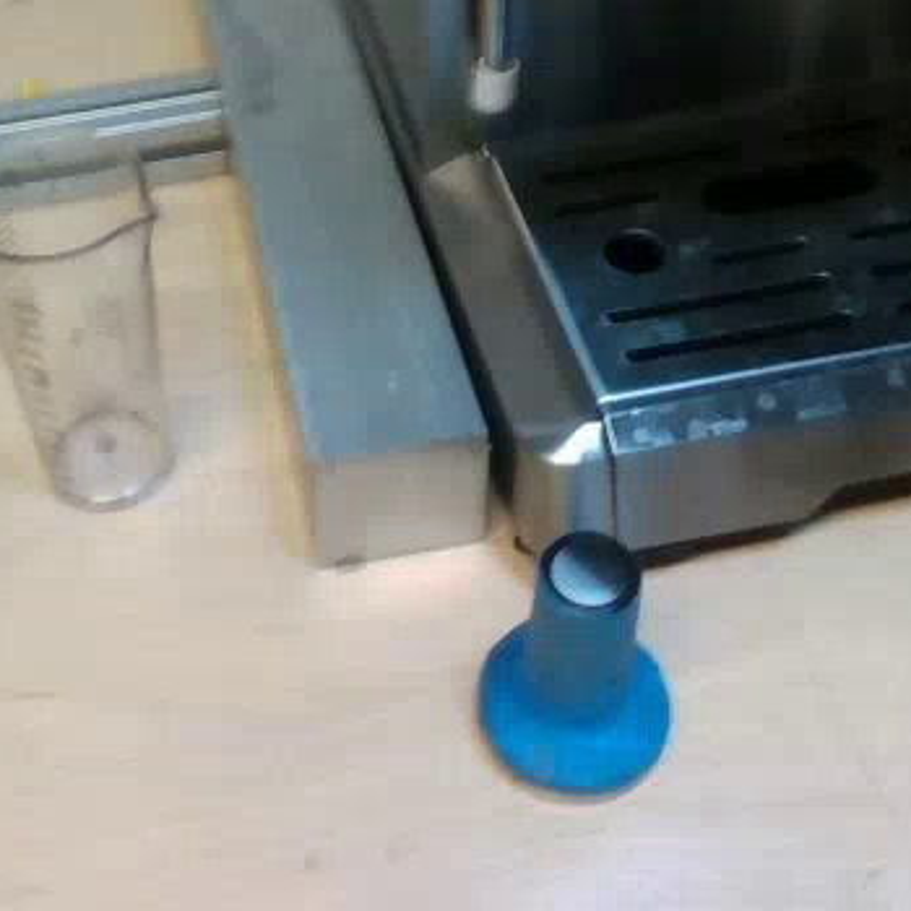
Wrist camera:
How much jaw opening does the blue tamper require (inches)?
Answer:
The breadth of the blue tamper is about 1.7 in.
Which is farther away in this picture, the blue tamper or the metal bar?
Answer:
Depth comparison of the blue tamper and the metal bar: the farther is the metal bar.
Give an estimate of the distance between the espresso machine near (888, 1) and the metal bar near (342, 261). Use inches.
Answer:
The real-world distance between the espresso machine and the metal bar is approximately 7.6 in.
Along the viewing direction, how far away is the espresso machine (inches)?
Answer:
The camera sees the espresso machine at a depth of 19.7 in.
